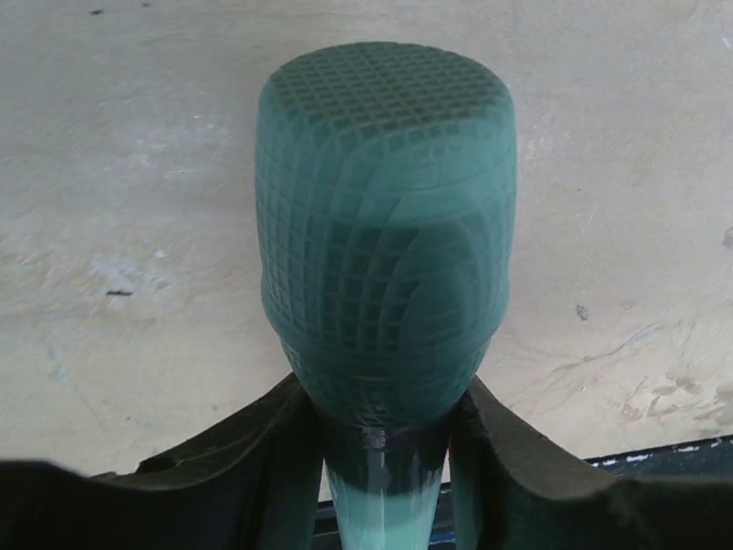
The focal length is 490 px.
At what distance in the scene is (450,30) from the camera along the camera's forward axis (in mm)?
153

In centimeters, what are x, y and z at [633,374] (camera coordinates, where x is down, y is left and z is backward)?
(6.0, -16.1, -27.9)

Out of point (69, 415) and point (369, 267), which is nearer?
point (369, 267)

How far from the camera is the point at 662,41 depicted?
0.163 meters

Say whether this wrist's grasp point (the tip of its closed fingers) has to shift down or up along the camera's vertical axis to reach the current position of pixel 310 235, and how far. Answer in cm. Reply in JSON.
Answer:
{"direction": "up", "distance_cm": 3.1}

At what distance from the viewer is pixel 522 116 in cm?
17.3

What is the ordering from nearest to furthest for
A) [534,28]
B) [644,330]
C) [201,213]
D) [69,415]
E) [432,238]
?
[432,238] < [534,28] < [201,213] < [69,415] < [644,330]

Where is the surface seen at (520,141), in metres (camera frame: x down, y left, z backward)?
(-0.050, -0.057, -0.178)

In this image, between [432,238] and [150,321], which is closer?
[432,238]

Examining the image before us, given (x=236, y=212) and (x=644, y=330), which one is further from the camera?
(x=644, y=330)

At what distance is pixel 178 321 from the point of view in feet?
0.676

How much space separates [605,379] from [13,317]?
0.943 feet

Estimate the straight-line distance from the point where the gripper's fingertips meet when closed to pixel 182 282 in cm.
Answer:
9.3

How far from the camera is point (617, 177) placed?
194 millimetres

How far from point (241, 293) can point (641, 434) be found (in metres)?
0.290

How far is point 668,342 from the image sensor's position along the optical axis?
0.872ft

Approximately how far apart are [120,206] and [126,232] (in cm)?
1.0

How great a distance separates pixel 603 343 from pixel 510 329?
0.201 ft

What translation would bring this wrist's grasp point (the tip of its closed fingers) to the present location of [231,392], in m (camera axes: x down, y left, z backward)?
(0.029, 0.069, -0.087)

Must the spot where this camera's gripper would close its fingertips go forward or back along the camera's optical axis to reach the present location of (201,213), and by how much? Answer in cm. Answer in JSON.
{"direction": "forward", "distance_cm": 3.1}

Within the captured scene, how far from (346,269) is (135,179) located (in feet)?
0.429

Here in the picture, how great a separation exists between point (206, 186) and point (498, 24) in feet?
0.361

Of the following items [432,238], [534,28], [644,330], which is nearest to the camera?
[432,238]

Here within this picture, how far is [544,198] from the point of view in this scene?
195 millimetres

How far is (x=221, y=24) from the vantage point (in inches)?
5.70

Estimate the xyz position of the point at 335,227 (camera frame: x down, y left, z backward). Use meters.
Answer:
(-0.006, 0.004, -0.061)

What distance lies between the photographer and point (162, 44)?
14.6 centimetres
